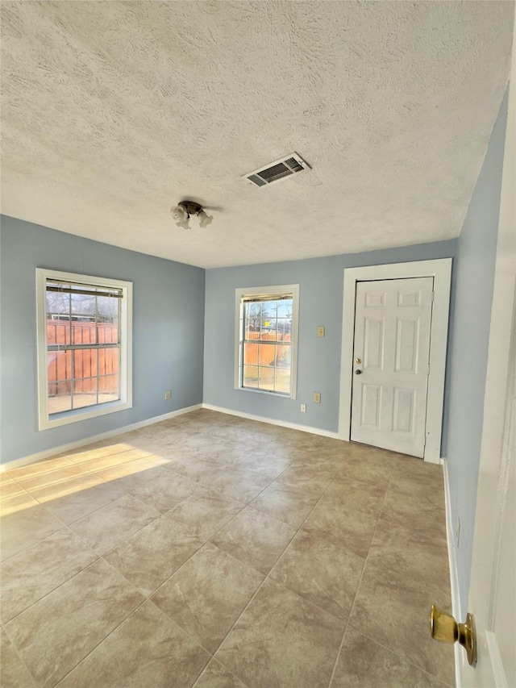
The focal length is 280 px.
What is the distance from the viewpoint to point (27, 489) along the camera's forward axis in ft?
7.52

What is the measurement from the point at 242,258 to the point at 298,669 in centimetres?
369

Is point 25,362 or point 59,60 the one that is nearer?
point 59,60

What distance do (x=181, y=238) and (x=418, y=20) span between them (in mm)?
2524

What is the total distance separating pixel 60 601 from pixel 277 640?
42.5 inches

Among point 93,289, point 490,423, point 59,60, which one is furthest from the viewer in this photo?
point 93,289

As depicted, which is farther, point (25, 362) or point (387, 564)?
point (25, 362)

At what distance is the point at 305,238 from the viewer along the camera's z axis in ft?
9.46

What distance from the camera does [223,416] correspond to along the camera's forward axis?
431 cm

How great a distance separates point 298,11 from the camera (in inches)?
32.5

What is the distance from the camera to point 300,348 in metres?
3.75

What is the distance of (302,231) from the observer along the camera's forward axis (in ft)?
8.79

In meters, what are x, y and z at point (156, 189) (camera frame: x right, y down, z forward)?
(-0.71, -1.07, 1.93)

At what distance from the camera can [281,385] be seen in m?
4.03

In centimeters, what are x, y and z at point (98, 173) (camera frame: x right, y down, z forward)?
(-101, -108, 175)

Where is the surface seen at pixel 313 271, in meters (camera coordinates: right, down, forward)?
(0.73, -0.95, 3.63)

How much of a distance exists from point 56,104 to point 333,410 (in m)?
3.51

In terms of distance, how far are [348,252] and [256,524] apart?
117 inches

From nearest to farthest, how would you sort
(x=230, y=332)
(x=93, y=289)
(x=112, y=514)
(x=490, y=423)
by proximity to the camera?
1. (x=490, y=423)
2. (x=112, y=514)
3. (x=93, y=289)
4. (x=230, y=332)

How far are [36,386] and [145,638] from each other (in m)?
2.45

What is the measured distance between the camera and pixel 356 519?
203 centimetres

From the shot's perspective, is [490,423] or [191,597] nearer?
[490,423]

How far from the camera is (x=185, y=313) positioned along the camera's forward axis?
430 cm
